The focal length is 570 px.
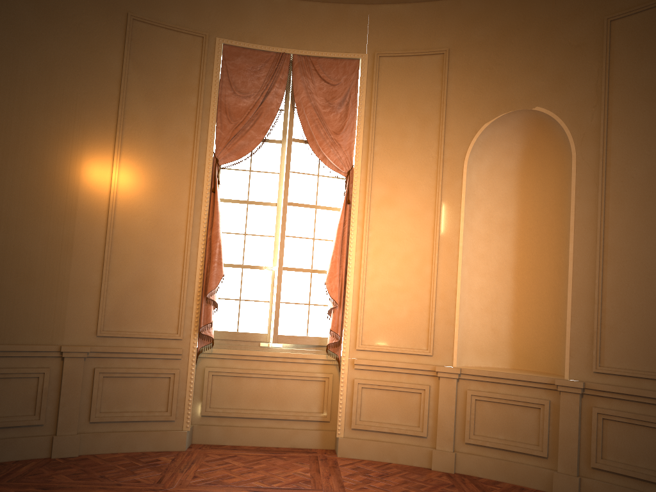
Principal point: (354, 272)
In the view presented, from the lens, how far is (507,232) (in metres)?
5.28

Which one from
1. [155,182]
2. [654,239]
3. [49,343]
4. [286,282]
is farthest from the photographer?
[286,282]

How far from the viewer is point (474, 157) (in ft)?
16.9

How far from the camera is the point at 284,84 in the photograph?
539 centimetres

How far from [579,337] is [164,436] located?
356cm

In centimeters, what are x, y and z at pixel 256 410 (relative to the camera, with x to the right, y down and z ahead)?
(-92, 130, 535)

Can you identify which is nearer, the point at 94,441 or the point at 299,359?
the point at 94,441

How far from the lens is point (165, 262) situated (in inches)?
198

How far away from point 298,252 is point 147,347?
1.60 meters

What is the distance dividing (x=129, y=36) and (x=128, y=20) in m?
0.13

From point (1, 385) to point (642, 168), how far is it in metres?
5.12

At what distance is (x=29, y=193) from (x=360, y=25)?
3.29 m

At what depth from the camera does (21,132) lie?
14.6 ft

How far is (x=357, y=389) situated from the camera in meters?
5.16

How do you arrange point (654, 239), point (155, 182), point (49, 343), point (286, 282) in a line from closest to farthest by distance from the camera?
point (654, 239)
point (49, 343)
point (155, 182)
point (286, 282)

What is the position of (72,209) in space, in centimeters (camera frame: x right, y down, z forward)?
(-232, -51, 468)

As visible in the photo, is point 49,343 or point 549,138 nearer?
point 49,343

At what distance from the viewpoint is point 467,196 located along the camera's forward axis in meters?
5.12

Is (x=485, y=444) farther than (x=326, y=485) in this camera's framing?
Yes

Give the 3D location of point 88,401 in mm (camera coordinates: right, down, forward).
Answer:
(-2202, 1076, 4713)

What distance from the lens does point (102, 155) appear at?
4.82m

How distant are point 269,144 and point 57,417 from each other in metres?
3.03

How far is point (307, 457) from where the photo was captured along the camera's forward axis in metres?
5.03
